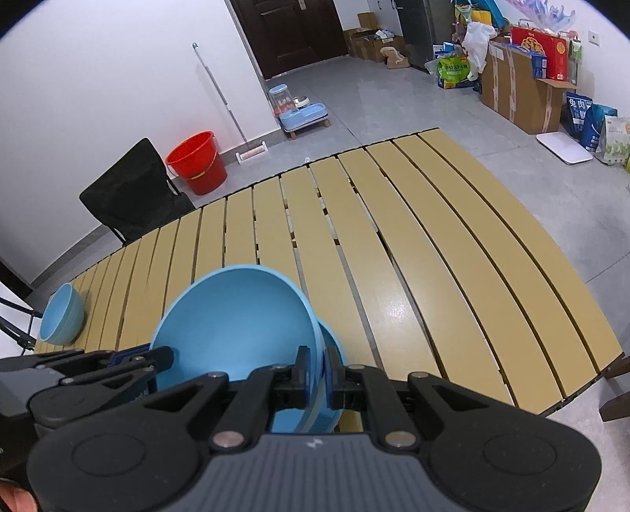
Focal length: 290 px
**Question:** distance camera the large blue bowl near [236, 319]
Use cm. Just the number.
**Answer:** 21.2

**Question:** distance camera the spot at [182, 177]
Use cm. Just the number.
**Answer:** 146.1

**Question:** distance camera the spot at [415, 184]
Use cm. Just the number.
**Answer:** 42.9

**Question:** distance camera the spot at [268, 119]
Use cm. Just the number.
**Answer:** 156.5

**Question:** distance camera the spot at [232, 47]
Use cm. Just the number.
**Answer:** 115.7

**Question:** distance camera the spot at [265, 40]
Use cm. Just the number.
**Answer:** 262.3

